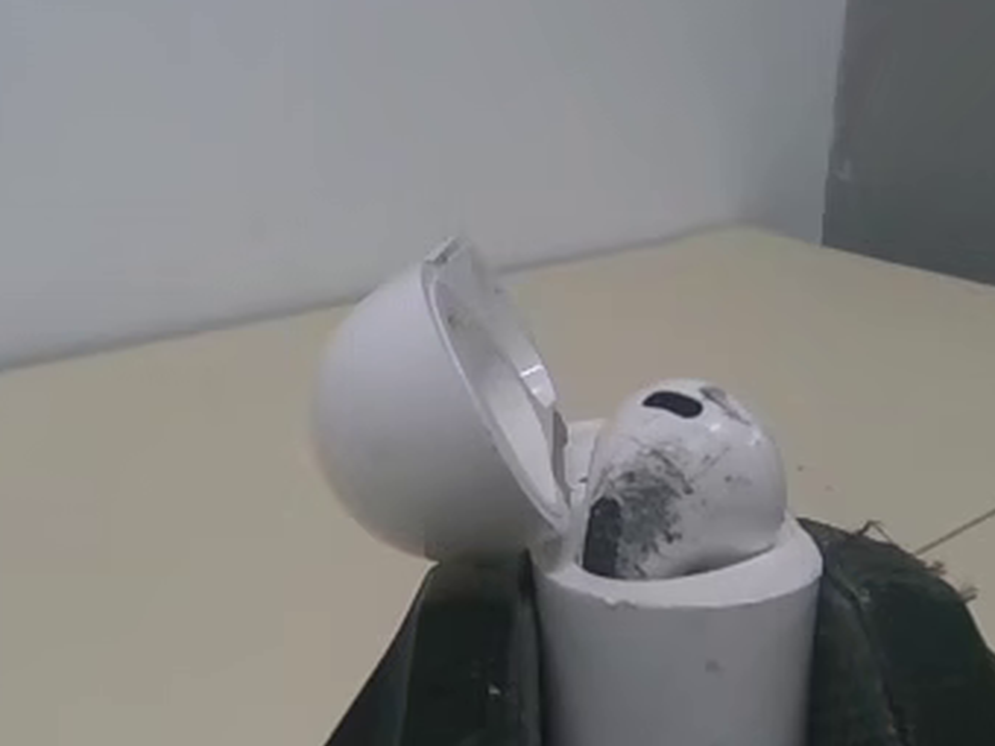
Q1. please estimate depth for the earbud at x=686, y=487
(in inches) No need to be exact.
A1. 3 in

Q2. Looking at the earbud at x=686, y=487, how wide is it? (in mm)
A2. 14 mm

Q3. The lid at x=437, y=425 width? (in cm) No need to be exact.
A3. 2 cm

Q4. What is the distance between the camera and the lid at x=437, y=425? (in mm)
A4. 77 mm

